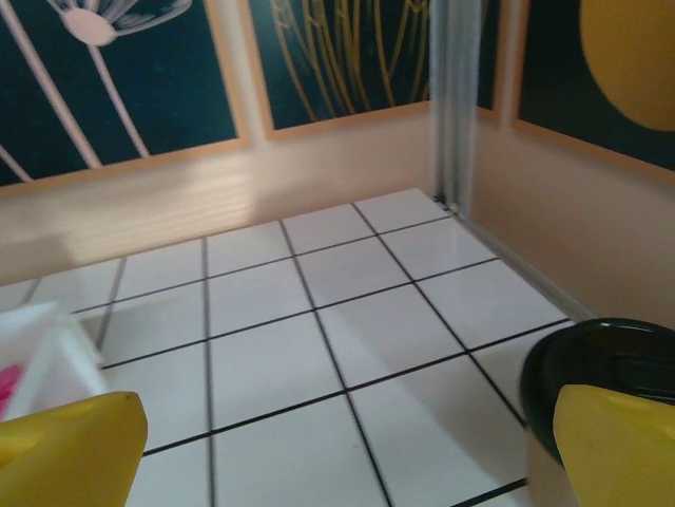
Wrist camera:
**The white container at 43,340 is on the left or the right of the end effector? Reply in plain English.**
Hmm, left.

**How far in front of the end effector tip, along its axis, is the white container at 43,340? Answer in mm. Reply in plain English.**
It's 154 mm.

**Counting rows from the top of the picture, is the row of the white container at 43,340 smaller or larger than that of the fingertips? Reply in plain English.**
The row number is smaller for the white container at 43,340.

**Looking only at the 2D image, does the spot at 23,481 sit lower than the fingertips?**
Yes.

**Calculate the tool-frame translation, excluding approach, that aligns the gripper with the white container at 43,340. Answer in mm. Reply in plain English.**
Shift 199 mm to the left and 101 mm down.

